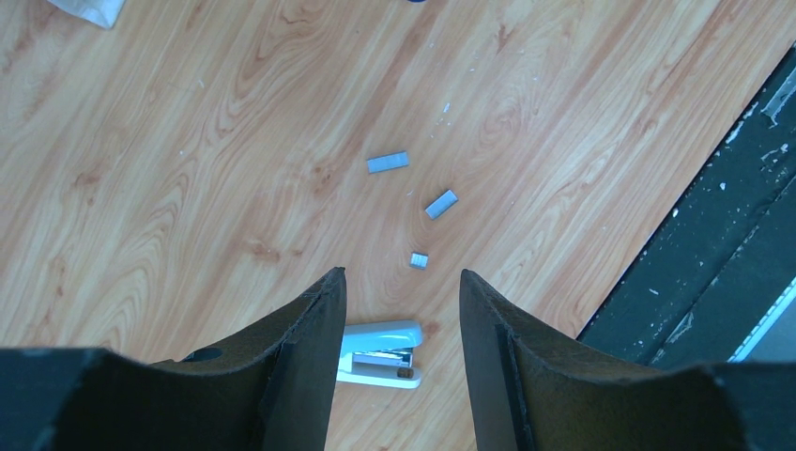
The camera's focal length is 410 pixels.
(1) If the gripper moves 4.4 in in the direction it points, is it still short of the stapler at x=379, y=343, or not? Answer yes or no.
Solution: No
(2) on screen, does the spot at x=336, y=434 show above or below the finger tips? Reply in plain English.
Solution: In the picture, the spot at x=336, y=434 is below the finger tips.
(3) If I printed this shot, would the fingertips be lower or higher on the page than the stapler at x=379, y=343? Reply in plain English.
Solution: The fingertips are higher in the shot.
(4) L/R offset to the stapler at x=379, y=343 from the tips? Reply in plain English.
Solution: Should be 0.8 in left.
